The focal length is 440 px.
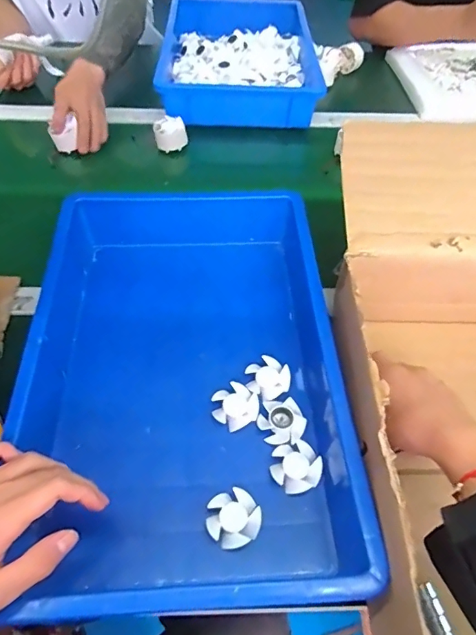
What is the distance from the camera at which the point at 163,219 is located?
0.574m

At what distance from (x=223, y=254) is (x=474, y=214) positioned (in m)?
0.297

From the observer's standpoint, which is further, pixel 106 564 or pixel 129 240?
pixel 129 240

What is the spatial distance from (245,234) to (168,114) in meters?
0.320

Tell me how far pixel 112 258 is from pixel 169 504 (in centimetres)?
32.7

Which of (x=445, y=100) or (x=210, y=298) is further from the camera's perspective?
(x=445, y=100)

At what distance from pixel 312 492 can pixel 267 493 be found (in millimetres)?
41

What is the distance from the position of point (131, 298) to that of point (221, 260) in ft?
0.417

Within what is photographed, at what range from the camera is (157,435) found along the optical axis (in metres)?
0.443

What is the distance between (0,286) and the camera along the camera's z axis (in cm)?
54.5

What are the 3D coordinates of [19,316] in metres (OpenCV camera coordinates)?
(-0.258, -0.002, 0.526)

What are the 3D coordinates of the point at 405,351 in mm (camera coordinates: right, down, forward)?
(189, 38, 500)

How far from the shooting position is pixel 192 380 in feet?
1.593

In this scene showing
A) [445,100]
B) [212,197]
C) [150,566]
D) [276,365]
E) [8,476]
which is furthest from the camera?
[445,100]

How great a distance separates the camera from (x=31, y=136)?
847mm

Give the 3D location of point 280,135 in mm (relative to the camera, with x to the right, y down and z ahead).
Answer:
(76, -326, 792)

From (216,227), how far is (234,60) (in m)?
0.453

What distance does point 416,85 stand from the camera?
2.854 feet

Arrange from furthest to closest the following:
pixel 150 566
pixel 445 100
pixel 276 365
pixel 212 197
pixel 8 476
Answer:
pixel 445 100
pixel 212 197
pixel 276 365
pixel 150 566
pixel 8 476

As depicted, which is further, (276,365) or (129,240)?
(129,240)

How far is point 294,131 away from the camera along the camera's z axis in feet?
2.623

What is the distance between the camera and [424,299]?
1.612 ft

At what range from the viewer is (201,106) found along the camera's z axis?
2.497ft
